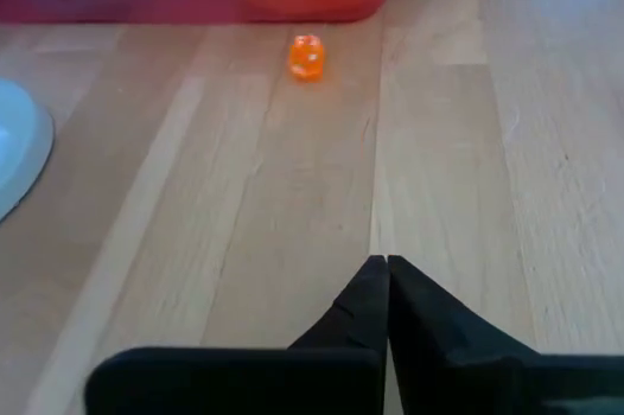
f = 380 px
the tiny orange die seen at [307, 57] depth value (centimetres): 17.6
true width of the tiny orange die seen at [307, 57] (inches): 0.7
